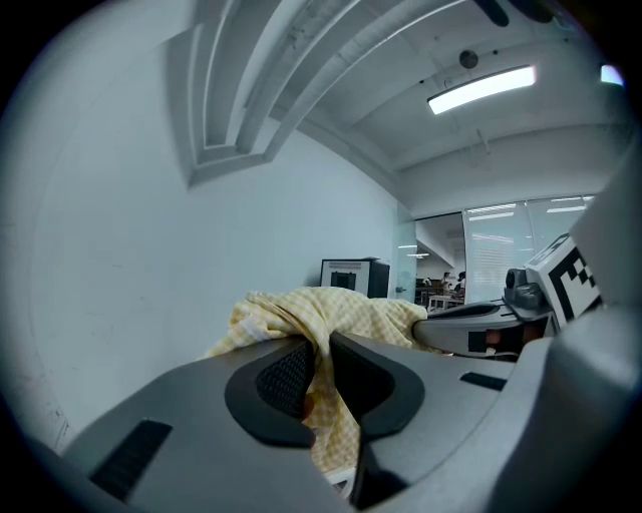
The real-world distance between the yellow checked garment at (336, 306) and the spot at pixel (455, 273) is approximately 6.10 metres.
Checking the yellow checked garment at (336, 306) against the spot at pixel (267, 221), the one with less depth is the yellow checked garment at (336, 306).
The range from the camera to the spot at pixel (273, 330) is 0.10 metres.
The spot at pixel (455, 273) appears at a camera distance of 4.11 metres.
From the lens, the spot at pixel (367, 250) is about 1.78 metres away.
Seen from the camera, the spot at pixel (432, 258) lies at a depth of 4.62 metres.
The nearer to the camera, of the spot at pixel (286, 339) and the spot at pixel (382, 255), is the spot at pixel (286, 339).
